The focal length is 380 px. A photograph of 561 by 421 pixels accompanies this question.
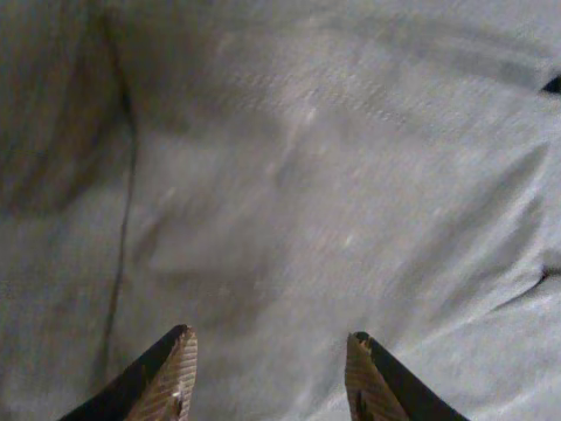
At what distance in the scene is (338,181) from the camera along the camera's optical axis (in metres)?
0.138

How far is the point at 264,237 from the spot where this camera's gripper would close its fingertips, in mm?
50

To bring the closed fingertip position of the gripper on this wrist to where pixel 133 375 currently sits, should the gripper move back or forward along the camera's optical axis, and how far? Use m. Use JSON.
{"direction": "back", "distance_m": 0.028}

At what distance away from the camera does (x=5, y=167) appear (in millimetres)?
111

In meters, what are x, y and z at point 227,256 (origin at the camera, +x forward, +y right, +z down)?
(0.137, -0.019, 0.017)

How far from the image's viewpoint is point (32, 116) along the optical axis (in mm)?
108

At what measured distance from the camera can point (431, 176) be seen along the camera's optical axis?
146 mm

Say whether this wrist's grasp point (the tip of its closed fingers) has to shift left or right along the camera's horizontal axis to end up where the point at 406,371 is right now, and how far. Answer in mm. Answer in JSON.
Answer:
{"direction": "right", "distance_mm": 26}

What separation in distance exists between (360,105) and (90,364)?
135mm

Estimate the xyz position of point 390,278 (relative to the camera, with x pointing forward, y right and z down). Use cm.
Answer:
(15.8, 4.6, 2.8)

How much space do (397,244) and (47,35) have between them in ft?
0.449

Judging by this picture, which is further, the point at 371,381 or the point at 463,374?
the point at 463,374

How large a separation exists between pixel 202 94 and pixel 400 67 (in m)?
0.067

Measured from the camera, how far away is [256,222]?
0.136 metres

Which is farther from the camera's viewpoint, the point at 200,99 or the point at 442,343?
the point at 442,343

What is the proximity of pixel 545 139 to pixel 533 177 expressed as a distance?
0.015 m

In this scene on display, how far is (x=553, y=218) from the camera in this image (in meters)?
0.167

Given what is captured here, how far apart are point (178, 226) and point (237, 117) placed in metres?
0.042

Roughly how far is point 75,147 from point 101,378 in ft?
0.288

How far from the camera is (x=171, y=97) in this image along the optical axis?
0.115 meters

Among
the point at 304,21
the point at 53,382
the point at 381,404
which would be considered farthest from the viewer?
the point at 53,382

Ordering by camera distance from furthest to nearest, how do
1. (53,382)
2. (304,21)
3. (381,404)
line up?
1. (53,382)
2. (304,21)
3. (381,404)

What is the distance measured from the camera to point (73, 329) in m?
0.133

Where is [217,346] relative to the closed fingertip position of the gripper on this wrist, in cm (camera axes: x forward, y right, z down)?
(5.4, -2.2, 2.0)

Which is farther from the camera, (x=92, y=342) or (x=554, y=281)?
(x=554, y=281)

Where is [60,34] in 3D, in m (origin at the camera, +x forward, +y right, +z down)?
(0.103, -0.061, -0.049)

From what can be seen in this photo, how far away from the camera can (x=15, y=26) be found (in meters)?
0.100
